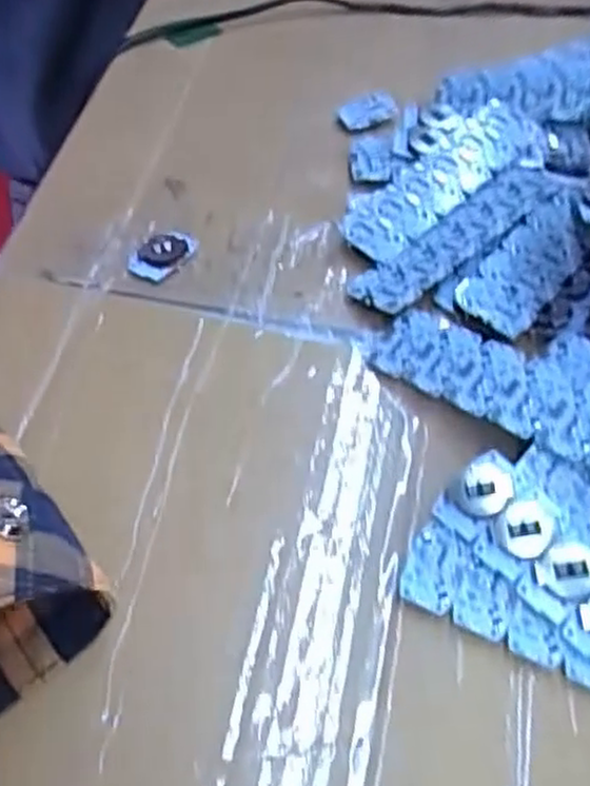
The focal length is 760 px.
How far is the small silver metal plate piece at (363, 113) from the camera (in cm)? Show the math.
Opposite edges: (337, 125), (395, 101)
Actual size ≈ 3.2 cm
Size in the image = √((395 - 337)² + (125 - 101)²) = 63 px
Depth = focal length · actual size / size in the image = 760 · 3.2 / 63 = 38.6 cm
